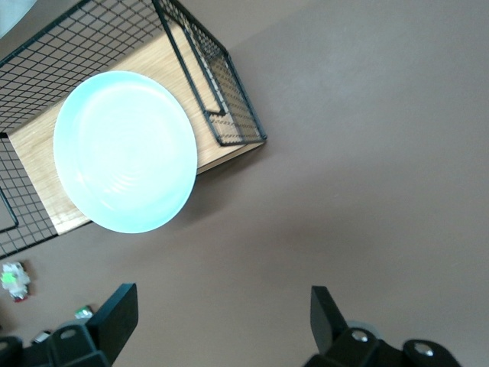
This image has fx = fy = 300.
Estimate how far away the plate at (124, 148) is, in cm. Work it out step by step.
Physical size ~ 18.4 cm
Edge pixels: (125, 71), (125, 232)
Size in the image = 232 - 71 = 161 px
Depth = focal length * physical size / size in the image = 300 * 18.4 / 161 = 34.3 cm
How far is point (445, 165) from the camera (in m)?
0.428
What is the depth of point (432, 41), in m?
0.407
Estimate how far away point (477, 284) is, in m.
0.444
